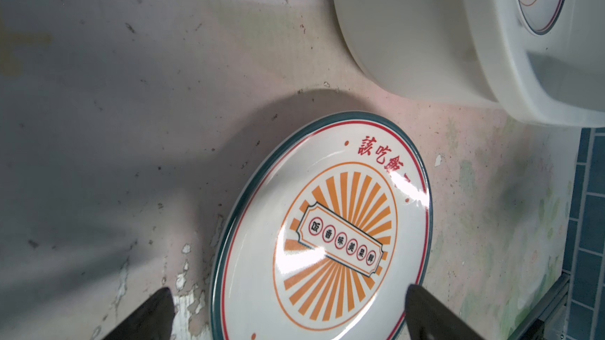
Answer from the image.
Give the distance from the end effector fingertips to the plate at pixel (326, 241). About 67 millimetres straight-line.
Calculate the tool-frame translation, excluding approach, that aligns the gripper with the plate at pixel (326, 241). It's 24 millimetres to the right and 31 millimetres down in the gripper's frame.
